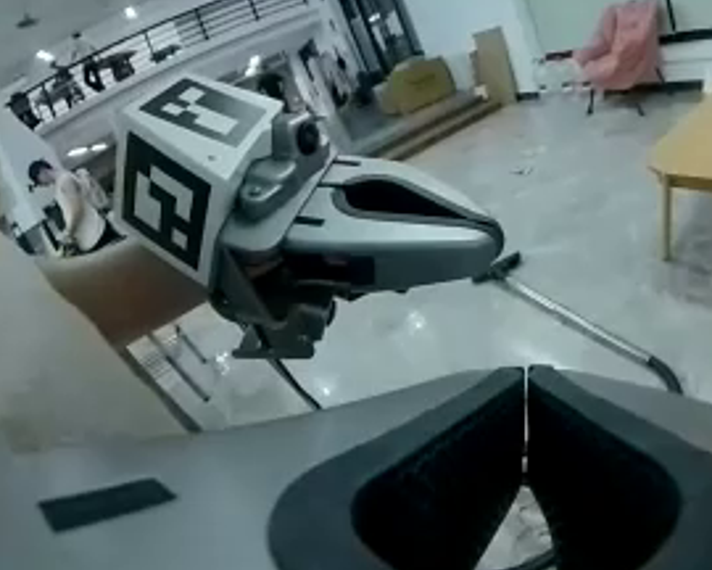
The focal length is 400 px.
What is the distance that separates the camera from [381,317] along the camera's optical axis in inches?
80.68

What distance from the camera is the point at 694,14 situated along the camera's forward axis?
6.183ft

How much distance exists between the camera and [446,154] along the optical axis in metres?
3.79

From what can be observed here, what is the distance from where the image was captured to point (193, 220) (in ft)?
0.65

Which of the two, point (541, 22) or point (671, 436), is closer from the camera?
point (671, 436)

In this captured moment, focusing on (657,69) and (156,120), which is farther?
(657,69)

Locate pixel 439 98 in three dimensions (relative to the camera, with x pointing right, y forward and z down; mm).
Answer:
(1026, 5088, -2553)

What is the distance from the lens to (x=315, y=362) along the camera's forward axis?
6.720 feet

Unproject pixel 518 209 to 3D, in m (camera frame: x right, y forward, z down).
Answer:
(0.938, 2.204, -0.425)

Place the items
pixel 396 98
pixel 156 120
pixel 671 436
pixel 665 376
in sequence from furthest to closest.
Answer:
1. pixel 396 98
2. pixel 665 376
3. pixel 156 120
4. pixel 671 436

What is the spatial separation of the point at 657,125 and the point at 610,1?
158.7cm

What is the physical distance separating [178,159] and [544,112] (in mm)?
4205

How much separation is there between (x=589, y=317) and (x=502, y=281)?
1.620 ft

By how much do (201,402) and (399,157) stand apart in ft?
10.26

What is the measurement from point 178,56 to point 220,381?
22.749 ft

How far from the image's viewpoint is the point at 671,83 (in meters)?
2.38

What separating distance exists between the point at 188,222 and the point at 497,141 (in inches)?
145.67

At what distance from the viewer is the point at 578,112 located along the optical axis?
3049 mm

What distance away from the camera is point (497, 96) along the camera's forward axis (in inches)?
177.66

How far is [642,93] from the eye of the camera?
2684 millimetres

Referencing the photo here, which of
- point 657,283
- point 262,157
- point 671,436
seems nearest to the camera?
point 671,436

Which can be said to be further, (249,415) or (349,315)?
(349,315)

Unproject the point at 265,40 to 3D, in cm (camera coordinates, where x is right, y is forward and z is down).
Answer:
(-199.5, 692.3, -433.7)
